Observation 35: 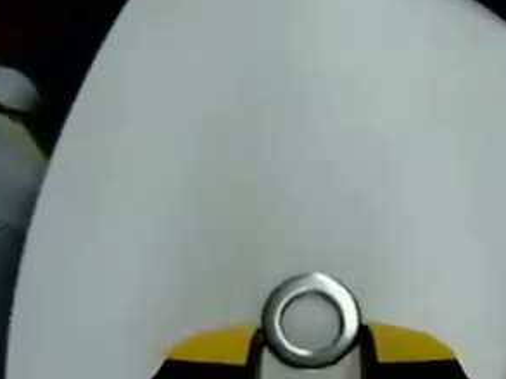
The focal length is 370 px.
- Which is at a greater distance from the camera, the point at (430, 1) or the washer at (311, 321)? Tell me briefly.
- the point at (430, 1)
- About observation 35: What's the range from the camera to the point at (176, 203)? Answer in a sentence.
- That's 15.8cm.
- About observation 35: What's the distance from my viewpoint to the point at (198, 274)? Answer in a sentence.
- The camera is 14.3cm from the point at (198, 274).
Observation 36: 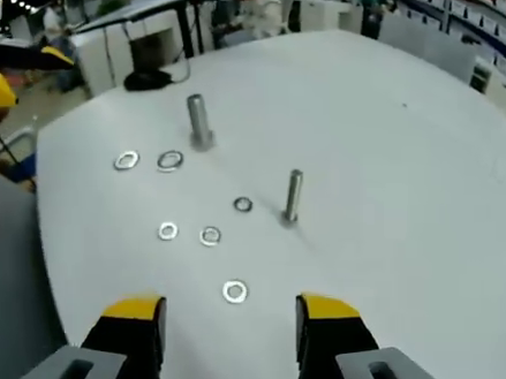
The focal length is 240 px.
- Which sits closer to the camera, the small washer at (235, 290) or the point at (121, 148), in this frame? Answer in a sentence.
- Pretty sure it's the small washer at (235, 290).
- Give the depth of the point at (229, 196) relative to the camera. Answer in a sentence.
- The depth is 24.3cm.
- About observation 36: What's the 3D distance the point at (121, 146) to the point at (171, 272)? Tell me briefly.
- Approximately 21.3cm.
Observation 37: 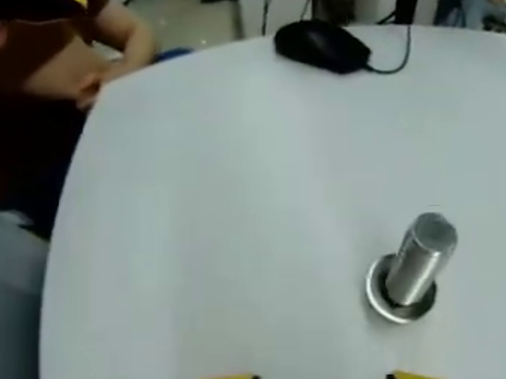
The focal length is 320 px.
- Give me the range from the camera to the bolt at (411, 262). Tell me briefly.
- Roughly 10.8cm.
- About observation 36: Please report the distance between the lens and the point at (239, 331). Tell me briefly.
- Roughly 15.7cm.
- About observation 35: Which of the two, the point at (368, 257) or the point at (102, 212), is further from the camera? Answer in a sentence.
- The more distant is the point at (102, 212).
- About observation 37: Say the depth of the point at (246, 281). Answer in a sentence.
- The point at (246, 281) sits about 17.2cm away.
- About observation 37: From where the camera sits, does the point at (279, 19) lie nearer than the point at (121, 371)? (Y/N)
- N
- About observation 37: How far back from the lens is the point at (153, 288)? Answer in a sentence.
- The camera is 18.0cm from the point at (153, 288).
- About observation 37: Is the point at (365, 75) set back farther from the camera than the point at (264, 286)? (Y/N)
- Y
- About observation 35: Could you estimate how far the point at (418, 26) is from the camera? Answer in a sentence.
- Its depth is about 18.8cm.
